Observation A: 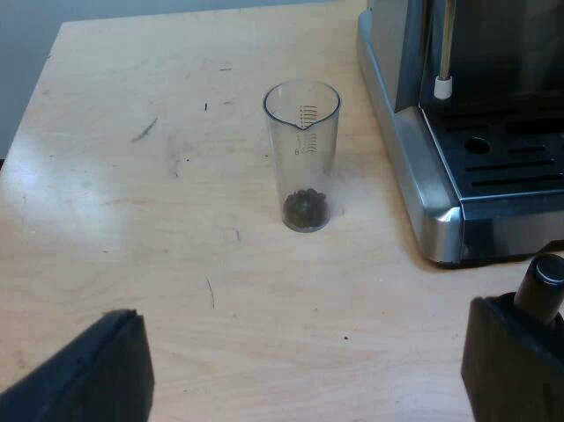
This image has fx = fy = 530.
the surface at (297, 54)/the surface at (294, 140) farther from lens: surface at (297, 54)
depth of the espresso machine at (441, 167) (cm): 39.1
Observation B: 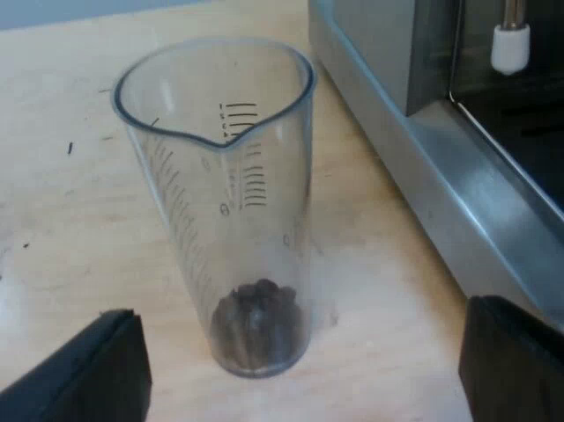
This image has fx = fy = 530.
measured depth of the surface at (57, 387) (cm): 8.3
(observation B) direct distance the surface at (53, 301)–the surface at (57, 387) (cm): 16.6
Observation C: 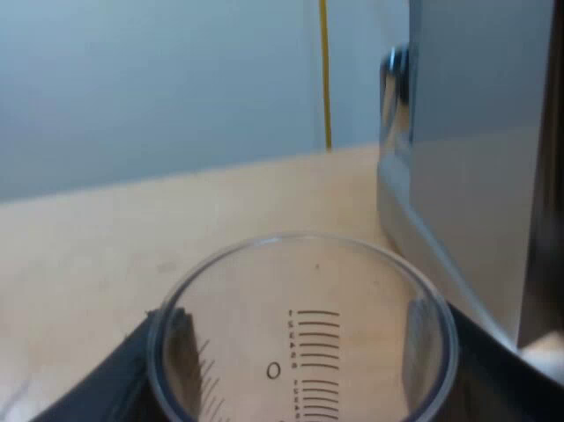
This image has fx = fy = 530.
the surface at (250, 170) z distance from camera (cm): 47.1
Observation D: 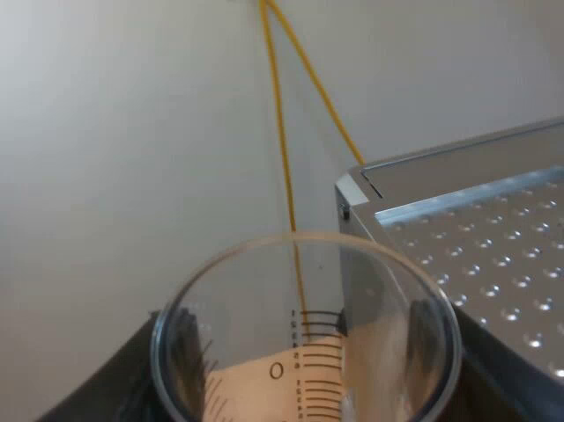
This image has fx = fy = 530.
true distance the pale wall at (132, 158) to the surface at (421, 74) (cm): 58.6
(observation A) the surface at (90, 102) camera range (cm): 55.7
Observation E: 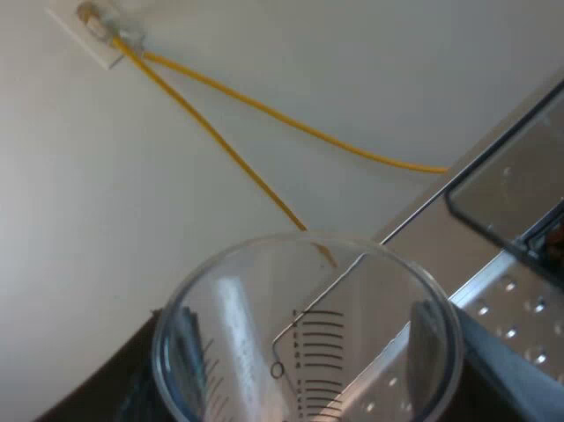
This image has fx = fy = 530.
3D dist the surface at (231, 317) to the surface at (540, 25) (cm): 109.6
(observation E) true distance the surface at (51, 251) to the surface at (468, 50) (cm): 83.9
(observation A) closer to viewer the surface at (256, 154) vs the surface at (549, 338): surface at (549, 338)
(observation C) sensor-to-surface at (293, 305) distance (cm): 12.6
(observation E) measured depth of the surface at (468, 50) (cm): 100.1
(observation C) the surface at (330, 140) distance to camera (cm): 100.5
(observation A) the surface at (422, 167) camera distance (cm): 39.5
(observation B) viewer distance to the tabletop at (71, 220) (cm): 27.3
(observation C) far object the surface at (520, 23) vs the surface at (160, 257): surface at (160, 257)
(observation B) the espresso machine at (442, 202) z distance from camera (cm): 20.4
